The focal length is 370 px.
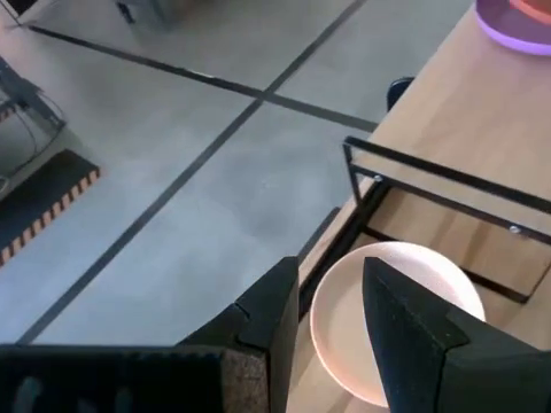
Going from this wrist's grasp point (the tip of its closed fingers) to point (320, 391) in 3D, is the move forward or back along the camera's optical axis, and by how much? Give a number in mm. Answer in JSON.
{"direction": "forward", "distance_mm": 287}

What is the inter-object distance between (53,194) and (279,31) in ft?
6.21

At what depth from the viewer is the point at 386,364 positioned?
0.08 meters

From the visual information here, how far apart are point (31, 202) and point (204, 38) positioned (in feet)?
5.76

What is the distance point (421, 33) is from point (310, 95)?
2.743ft

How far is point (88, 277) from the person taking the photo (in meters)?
1.81

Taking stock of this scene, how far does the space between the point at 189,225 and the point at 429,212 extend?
4.839ft

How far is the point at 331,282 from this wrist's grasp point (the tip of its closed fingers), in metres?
0.35

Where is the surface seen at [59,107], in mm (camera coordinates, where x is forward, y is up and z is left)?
(2956, 762, 1654)

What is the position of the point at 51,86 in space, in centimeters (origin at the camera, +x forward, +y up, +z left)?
(321.8, 100.0, 186.6)

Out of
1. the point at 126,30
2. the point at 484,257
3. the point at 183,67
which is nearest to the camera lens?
the point at 484,257

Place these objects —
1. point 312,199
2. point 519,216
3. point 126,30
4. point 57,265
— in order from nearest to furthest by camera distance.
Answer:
point 519,216 < point 312,199 < point 57,265 < point 126,30

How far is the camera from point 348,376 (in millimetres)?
390

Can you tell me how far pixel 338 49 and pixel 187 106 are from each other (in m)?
1.06

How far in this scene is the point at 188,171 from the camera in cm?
207.3

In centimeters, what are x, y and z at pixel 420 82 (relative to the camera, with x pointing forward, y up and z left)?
(42.7, 14.7, -17.1)

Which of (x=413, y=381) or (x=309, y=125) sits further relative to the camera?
(x=309, y=125)

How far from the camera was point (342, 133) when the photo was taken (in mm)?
1916

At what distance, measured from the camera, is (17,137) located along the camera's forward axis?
2783 millimetres

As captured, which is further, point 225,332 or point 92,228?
point 92,228

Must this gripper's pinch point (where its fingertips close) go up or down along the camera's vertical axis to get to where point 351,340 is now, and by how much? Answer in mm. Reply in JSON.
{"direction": "down", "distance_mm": 133}

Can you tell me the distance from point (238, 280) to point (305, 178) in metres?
0.59

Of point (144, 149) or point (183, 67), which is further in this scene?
point (183, 67)

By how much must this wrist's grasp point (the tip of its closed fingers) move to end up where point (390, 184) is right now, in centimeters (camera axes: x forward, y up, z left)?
(25.4, 4.2, -9.7)

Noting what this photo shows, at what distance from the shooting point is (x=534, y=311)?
37.8 cm

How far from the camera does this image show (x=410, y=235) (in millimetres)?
475

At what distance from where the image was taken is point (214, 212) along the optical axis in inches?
71.93
